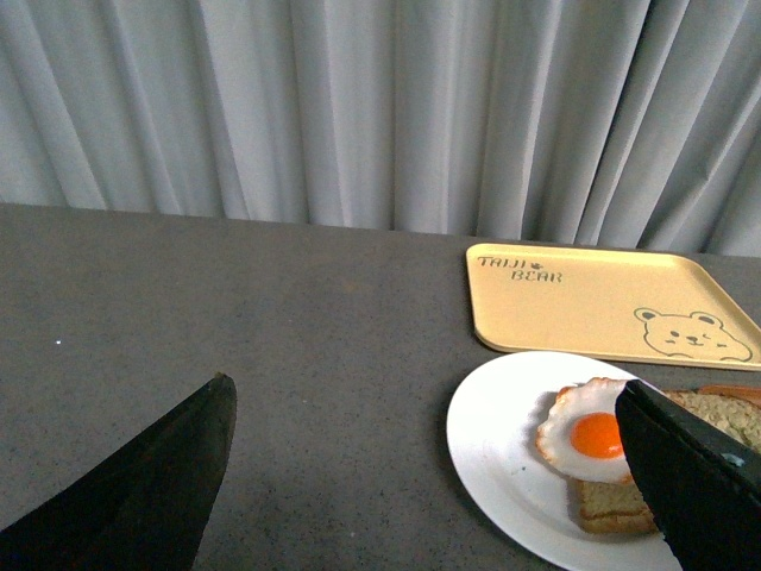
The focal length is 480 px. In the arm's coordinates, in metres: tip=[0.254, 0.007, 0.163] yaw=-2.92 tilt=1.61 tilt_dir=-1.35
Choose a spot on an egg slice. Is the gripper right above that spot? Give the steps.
Egg slice: at (596, 437)
Going straight down, the gripper lands: below the picture
Offset right in the picture ≈ 0.157 m
Offset up in the picture ≈ 0.176 m
Picture right, in the arm's axes = (cos(yaw), sin(yaw)) = (cos(-2.92), sin(-2.92)) = (-0.976, -0.220)
Picture up, in the arm's axes = (-sin(yaw), cos(yaw)) = (0.220, -0.976)
Move = offset right × picture right + offset up × picture up = 0.157 × (-0.976, -0.220) + 0.176 × (0.220, -0.976) = (-0.115, -0.206) m
New position = tip + move = (0.254, 0.007) + (-0.115, -0.206) = (0.139, -0.199) m
Distance to move = √((-0.115)² + (-0.206)²) = 0.236 m
Lined up (within 0.02 m)? 0.236 ≥ 0.02, so no
